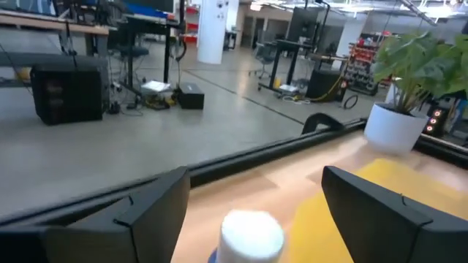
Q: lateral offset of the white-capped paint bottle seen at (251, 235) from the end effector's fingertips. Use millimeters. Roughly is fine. 4 mm left
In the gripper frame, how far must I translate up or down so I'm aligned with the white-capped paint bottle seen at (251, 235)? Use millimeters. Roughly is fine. 16 mm down
